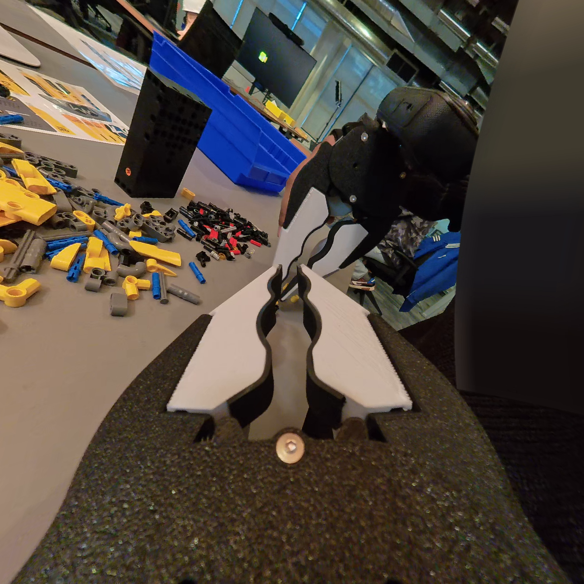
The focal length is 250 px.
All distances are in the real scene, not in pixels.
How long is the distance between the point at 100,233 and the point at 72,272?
4.6 centimetres

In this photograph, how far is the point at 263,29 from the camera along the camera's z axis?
4.503 metres

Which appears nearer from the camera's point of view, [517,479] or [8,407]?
[8,407]

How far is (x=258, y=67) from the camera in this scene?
4.786 m

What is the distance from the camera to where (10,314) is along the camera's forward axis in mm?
121

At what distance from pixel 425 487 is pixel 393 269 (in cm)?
214.5

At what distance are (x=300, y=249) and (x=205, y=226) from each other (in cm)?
13.1

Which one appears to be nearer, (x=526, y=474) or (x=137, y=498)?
(x=137, y=498)

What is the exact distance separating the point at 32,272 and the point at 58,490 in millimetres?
114

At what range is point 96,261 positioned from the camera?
6.36 inches

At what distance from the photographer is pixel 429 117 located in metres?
0.114

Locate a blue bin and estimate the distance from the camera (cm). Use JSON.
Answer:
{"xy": [231, 133], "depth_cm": 42.1}

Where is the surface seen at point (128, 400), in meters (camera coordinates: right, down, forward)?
(-0.043, 0.029, 0.065)

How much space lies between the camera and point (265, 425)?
16.4 centimetres

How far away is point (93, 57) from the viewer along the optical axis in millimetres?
455

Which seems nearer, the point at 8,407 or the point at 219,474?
the point at 219,474

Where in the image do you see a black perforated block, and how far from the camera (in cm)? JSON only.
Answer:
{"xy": [161, 139], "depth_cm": 22.1}

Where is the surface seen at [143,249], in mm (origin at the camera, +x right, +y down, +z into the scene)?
(-117, -34, 193)

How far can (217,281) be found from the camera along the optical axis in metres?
0.235
